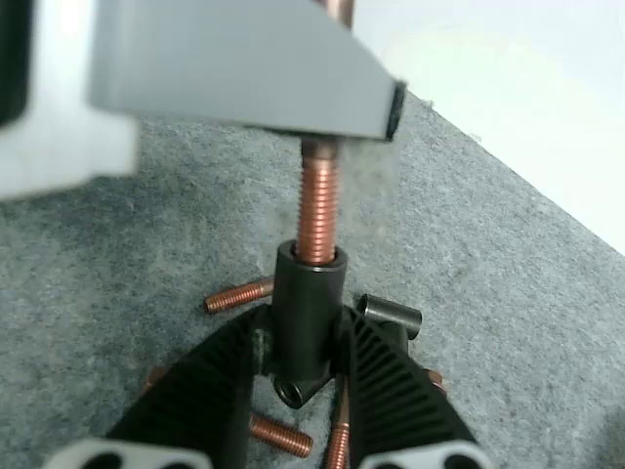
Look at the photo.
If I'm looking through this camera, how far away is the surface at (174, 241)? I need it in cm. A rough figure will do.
About 24 cm.
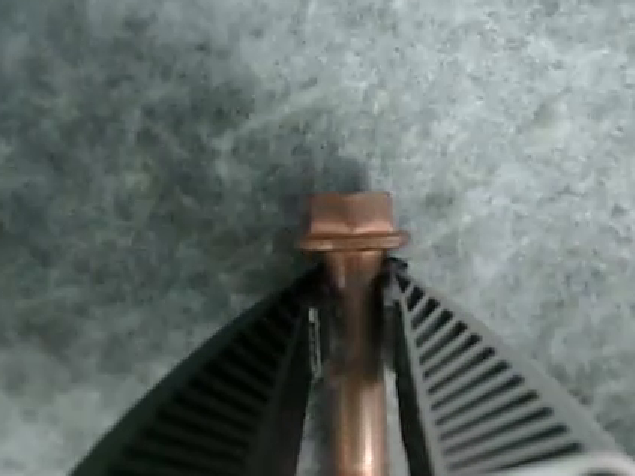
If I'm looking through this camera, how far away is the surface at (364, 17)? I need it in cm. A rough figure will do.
About 12 cm.
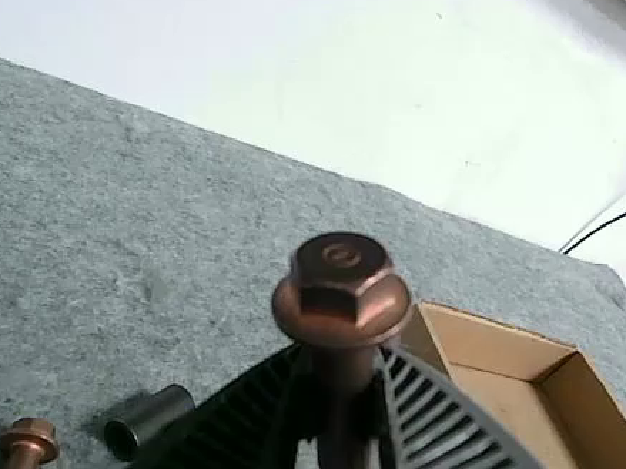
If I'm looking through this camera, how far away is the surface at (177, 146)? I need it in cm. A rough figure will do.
About 50 cm.
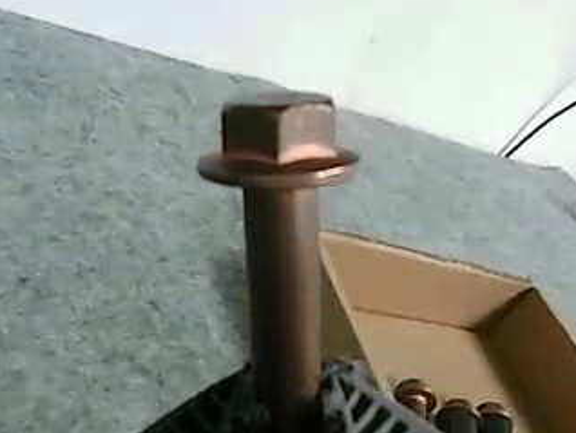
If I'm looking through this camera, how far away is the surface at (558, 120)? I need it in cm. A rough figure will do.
About 73 cm.
